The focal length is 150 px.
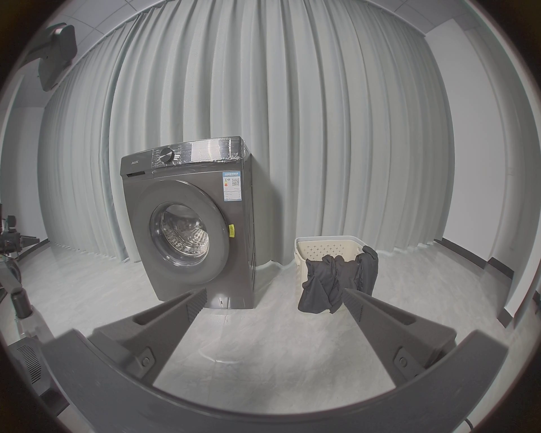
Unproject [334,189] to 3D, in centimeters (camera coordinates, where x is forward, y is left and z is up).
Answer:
(100.1, -45.7, 19.6)

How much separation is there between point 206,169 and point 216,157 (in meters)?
0.062

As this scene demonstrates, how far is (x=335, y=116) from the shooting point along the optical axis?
33.47 inches

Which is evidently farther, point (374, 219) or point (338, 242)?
point (374, 219)

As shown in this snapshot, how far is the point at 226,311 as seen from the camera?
71.0cm

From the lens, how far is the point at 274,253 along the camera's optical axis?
1.162 metres

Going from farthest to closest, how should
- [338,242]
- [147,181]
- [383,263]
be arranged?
1. [383,263]
2. [338,242]
3. [147,181]

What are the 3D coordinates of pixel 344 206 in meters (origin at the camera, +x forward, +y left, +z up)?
(1.008, -0.544, 0.073)

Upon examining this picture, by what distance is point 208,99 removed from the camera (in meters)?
0.843

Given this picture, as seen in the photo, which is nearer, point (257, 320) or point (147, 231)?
point (147, 231)

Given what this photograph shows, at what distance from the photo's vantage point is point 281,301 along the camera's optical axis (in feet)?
2.590

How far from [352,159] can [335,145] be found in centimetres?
18.9

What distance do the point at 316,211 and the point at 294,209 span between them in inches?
6.31

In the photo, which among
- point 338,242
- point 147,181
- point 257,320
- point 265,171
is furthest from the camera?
point 265,171

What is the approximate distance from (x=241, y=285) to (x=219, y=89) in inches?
49.00

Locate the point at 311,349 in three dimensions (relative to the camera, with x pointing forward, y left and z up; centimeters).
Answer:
(49.2, -18.0, -58.1)

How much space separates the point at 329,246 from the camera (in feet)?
2.717

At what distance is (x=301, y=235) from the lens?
1.128m

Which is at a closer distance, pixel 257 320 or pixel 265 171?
pixel 257 320

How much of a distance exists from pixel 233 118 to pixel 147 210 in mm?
773

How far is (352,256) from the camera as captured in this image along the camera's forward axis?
0.789m

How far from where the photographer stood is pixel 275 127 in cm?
88.5

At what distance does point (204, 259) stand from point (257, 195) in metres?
0.536
